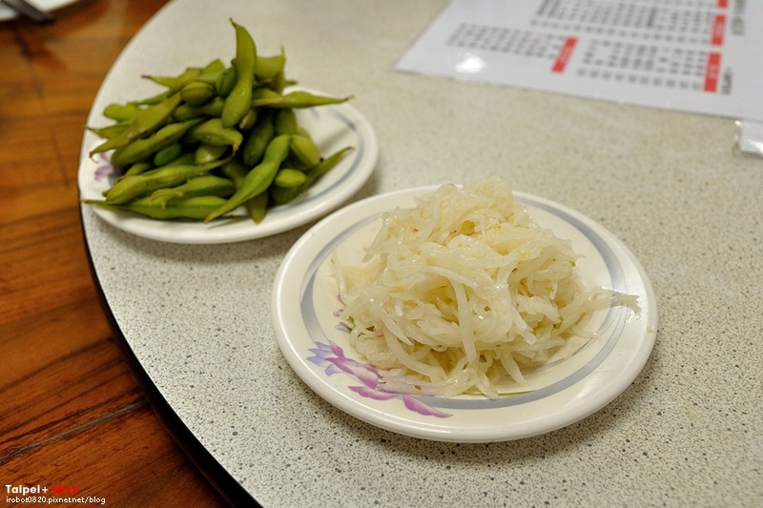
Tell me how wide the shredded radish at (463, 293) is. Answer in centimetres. Around 11.3 centimetres.
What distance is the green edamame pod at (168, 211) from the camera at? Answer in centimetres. Around 52.1 centimetres.
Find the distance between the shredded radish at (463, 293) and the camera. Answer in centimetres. Around 42.1 centimetres.
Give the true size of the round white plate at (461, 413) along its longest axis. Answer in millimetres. Around 156 millimetres.
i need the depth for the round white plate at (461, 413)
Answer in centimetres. Around 39.7 centimetres.
